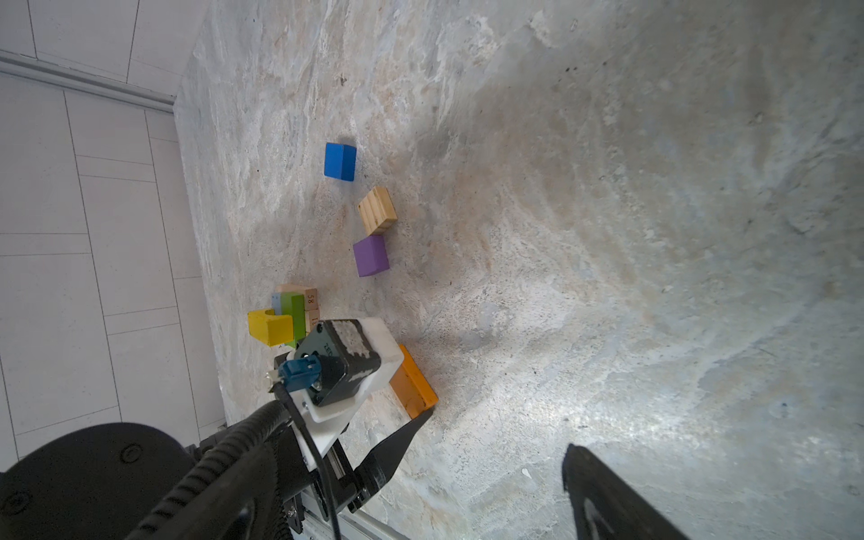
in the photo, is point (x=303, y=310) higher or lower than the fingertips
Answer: In the photo, point (x=303, y=310) appears higher than the fingertips.
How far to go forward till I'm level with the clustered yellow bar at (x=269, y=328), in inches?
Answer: About 8.9 in.
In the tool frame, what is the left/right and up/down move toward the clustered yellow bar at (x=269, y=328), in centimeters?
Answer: Go 16.1 cm to the left and 9.8 cm down.
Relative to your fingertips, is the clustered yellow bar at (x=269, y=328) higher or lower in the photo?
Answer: The clustered yellow bar at (x=269, y=328) is higher in the photo.
